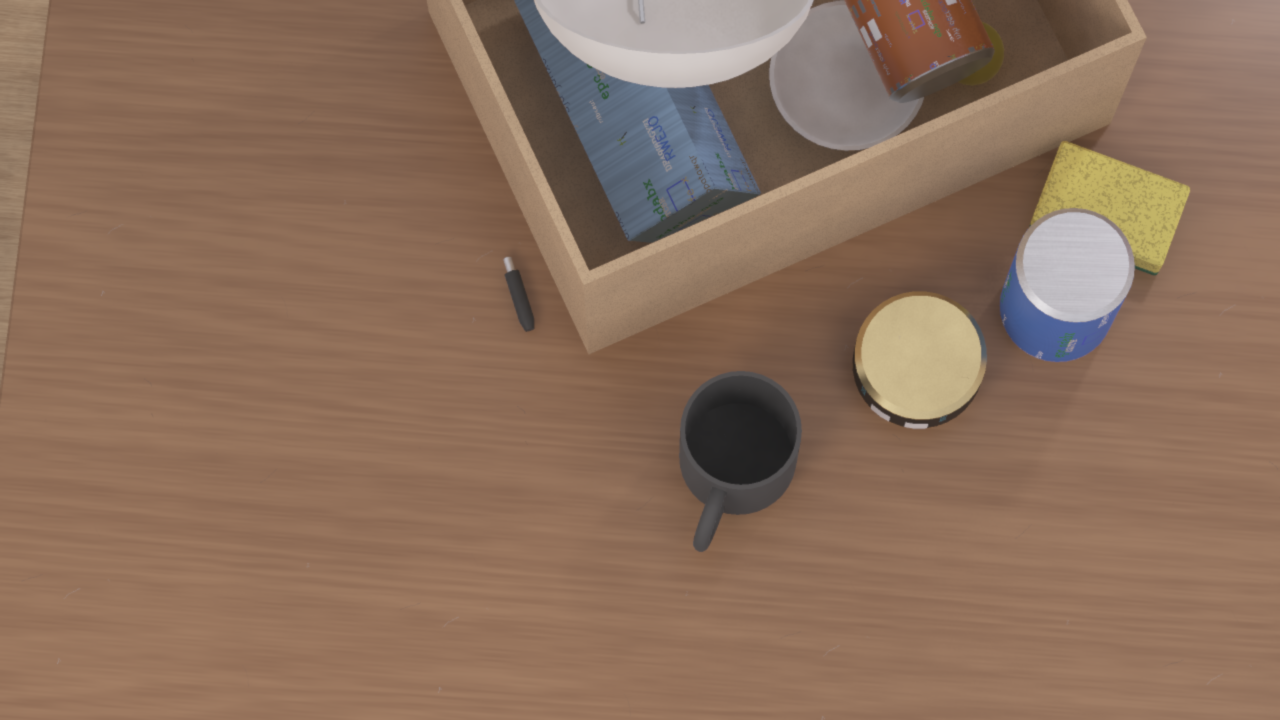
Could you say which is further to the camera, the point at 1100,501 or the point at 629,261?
the point at 1100,501

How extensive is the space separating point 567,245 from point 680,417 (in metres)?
0.196

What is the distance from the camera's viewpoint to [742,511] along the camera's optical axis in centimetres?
218.1

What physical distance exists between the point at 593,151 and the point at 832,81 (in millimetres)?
181

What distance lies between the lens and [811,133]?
2234mm

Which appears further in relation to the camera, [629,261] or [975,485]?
[975,485]

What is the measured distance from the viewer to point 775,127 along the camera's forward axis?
7.386ft

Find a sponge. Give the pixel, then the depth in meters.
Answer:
(1117,199), 2.214 meters

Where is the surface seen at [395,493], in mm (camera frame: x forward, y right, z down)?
(2194, -158, 86)

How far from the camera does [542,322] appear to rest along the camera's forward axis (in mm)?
2222

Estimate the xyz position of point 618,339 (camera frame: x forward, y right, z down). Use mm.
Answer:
(2214, -14, -13)

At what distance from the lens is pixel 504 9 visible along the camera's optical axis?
2.272 m

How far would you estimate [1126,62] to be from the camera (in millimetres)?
2125

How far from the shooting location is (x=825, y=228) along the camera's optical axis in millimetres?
2181

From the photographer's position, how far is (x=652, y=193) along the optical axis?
216.2 cm

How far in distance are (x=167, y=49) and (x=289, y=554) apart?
35.5 cm

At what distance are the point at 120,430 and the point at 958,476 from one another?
54.4cm

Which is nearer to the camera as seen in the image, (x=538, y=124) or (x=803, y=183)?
(x=803, y=183)

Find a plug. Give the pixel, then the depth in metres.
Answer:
[519, 296], 2.216 metres
